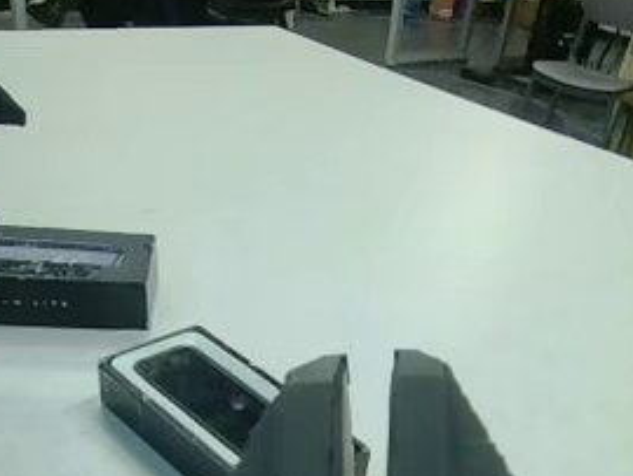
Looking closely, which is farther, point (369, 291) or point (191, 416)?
point (369, 291)

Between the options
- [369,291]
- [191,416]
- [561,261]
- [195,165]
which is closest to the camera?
[191,416]

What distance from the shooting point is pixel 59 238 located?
358mm

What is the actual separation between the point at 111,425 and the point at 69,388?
32mm

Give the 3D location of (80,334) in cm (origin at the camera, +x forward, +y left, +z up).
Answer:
(33.2, 11.0, -4.5)

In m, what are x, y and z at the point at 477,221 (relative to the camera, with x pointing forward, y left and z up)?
(0.511, -0.116, 0.012)

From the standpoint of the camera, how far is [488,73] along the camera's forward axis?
3.885 m

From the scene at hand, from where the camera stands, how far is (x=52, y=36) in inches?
33.81

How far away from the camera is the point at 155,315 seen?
1.162 feet

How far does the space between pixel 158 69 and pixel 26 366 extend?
0.532 meters

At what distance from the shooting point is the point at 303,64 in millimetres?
880

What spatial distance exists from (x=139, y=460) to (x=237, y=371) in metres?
0.051

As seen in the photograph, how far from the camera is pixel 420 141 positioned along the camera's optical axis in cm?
66.6

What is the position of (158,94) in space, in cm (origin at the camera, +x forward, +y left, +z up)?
(70.4, 14.5, 12.7)

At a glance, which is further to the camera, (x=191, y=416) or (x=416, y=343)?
(x=416, y=343)

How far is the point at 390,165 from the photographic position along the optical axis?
596 mm

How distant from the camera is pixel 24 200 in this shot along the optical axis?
0.461 meters

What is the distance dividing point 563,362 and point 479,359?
0.152 ft

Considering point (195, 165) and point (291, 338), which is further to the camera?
point (195, 165)

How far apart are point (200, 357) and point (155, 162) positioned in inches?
11.36

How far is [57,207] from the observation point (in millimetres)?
459

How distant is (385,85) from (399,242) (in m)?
0.400

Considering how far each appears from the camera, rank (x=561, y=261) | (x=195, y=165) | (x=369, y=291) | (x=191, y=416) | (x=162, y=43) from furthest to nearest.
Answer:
(x=162, y=43) → (x=195, y=165) → (x=561, y=261) → (x=369, y=291) → (x=191, y=416)
